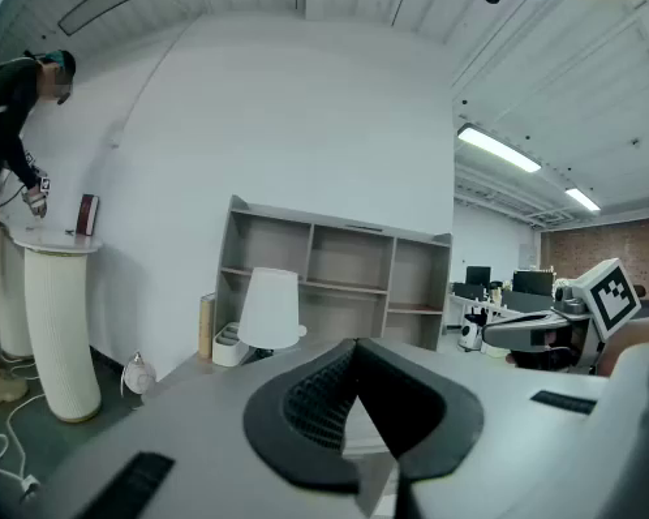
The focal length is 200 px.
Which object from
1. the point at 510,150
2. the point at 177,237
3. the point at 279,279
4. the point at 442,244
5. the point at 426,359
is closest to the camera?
the point at 426,359

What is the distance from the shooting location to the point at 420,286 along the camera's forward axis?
83.6 cm

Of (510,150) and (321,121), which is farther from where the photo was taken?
(510,150)

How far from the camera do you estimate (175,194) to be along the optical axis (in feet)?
2.69

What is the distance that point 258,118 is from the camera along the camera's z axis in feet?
2.73

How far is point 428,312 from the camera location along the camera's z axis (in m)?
0.71

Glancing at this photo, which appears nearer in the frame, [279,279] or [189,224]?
[279,279]

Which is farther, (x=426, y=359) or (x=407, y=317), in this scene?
(x=407, y=317)

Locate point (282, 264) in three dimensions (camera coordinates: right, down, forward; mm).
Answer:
(-179, 20, 829)

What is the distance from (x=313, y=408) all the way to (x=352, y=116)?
1.11 meters

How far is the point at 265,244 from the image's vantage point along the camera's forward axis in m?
0.83

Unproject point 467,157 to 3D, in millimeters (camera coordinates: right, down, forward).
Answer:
(2118, -1530, 2249)

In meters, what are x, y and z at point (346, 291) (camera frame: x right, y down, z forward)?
(0.090, 0.138, 0.833)

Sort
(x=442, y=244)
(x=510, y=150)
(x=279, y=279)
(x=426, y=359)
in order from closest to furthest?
(x=426, y=359) < (x=279, y=279) < (x=442, y=244) < (x=510, y=150)

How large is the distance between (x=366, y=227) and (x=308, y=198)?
0.28 metres

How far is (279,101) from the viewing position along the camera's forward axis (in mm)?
835

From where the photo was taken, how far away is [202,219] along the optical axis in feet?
2.70

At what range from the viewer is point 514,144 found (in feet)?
5.52

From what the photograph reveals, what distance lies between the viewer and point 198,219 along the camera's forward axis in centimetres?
82.2

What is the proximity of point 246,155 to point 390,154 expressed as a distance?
690mm

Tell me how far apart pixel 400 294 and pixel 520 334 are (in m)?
0.69

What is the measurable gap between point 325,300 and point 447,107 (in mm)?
1342

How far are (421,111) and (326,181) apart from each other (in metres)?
0.73
